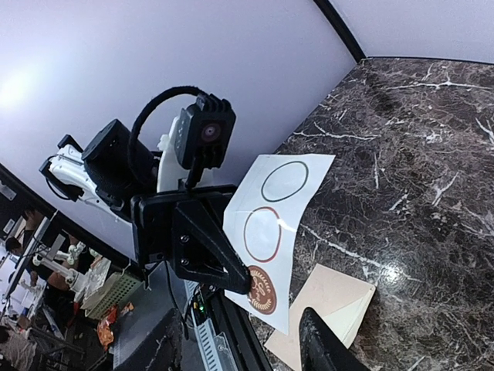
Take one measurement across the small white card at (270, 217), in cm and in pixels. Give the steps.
Real size ≈ 10.4 cm
Endpoints: (246, 309), (287, 155)
Apparent size = √((287 - 246)² + (309 - 155)²) = 159 px
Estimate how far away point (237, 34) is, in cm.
63.8
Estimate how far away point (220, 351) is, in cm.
41.7
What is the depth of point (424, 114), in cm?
41.7
